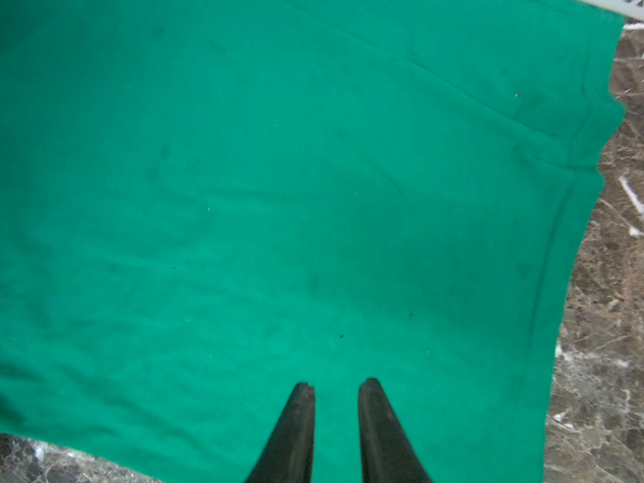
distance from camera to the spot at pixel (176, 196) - 21 cm
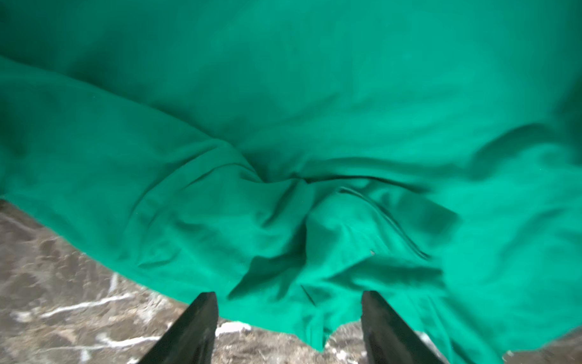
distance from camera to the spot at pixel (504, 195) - 13 cm
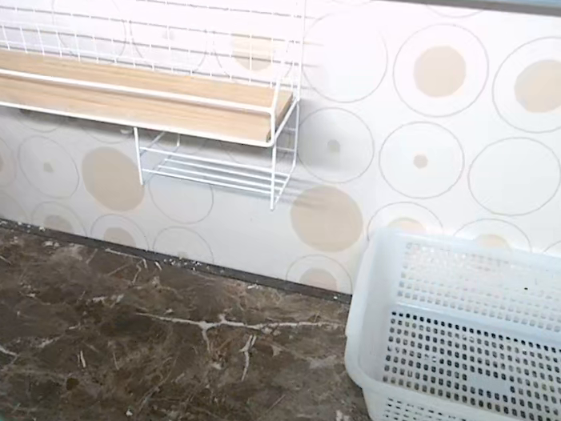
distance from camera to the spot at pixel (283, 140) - 72 cm
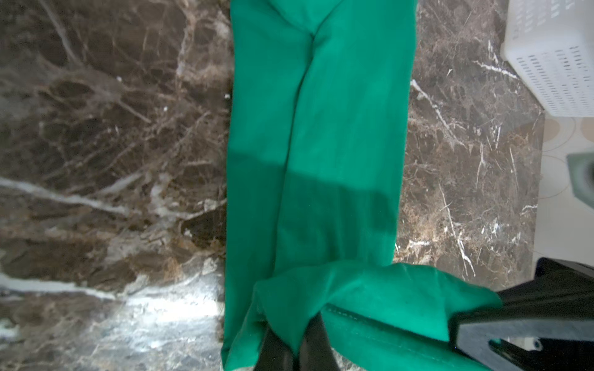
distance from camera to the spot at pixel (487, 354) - 11 cm
